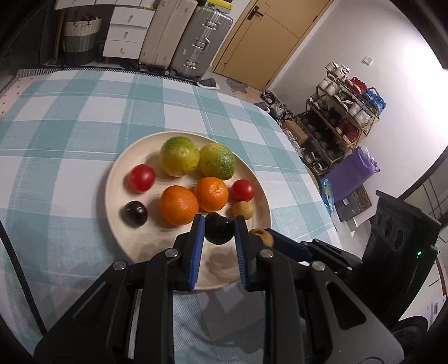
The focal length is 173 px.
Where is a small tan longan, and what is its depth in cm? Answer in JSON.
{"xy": [244, 210], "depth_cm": 22.8}
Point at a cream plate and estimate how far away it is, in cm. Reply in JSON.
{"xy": [118, 179], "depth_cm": 17.8}
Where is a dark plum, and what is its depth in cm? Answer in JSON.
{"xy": [134, 213], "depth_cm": 15.9}
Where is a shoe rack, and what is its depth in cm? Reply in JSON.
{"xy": [336, 120], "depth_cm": 146.7}
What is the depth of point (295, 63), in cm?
226.1
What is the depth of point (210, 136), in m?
0.340
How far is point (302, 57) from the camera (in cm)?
211.4
